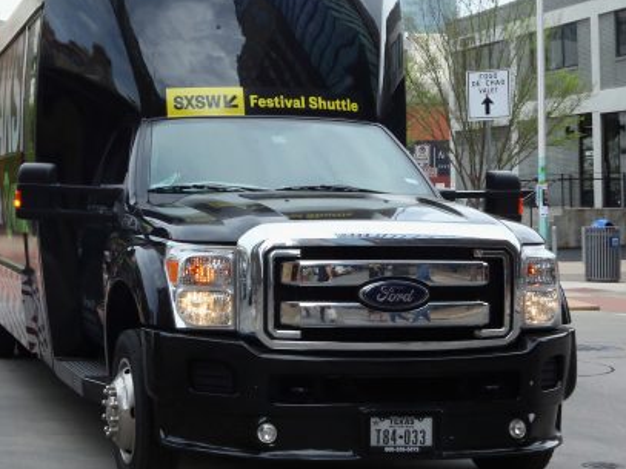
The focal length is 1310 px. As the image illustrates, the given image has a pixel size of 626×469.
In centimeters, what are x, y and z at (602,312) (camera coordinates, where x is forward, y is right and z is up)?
(2014, 439, -119)

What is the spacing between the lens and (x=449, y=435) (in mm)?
6341

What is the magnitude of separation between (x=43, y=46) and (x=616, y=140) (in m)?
38.1

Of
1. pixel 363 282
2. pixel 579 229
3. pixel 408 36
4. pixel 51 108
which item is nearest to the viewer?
pixel 363 282

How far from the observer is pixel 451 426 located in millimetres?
6345

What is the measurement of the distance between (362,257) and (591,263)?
67.9 feet

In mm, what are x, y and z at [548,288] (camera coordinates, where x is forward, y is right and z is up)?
(6688, 1188, -272)

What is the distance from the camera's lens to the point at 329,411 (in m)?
6.19

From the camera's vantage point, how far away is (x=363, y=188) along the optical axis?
308 inches

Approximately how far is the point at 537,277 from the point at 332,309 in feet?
3.73

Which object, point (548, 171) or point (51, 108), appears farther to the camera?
point (548, 171)

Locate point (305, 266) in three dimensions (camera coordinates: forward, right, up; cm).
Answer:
(618, -4, -15)

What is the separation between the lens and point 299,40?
28.4 feet

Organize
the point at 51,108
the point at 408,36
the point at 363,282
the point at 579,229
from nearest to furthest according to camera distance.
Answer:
the point at 363,282, the point at 51,108, the point at 408,36, the point at 579,229

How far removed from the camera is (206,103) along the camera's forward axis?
8283 millimetres

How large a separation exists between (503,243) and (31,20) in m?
4.61

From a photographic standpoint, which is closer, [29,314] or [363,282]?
[363,282]

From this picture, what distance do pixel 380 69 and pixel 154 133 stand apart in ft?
5.65

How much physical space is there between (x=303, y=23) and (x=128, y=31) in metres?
1.17

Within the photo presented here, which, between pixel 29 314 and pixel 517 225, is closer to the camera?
pixel 517 225

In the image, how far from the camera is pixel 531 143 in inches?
1555

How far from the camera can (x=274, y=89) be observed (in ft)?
27.7

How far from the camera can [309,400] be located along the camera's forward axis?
624 centimetres
